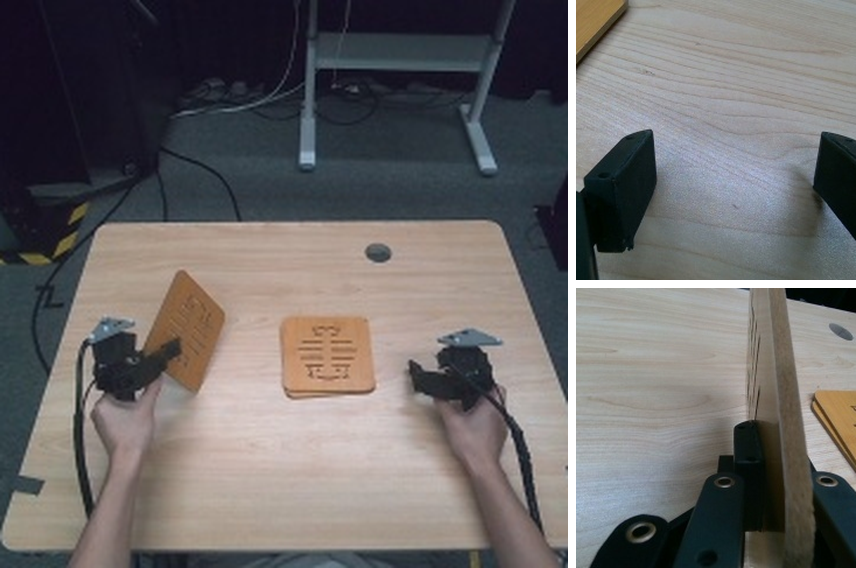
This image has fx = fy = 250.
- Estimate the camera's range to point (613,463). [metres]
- About 0.172 meters.
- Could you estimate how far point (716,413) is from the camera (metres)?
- About 0.226 meters.
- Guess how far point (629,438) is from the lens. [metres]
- About 0.186 meters.
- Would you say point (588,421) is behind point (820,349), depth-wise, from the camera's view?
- No.
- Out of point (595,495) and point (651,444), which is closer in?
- Point (595,495).
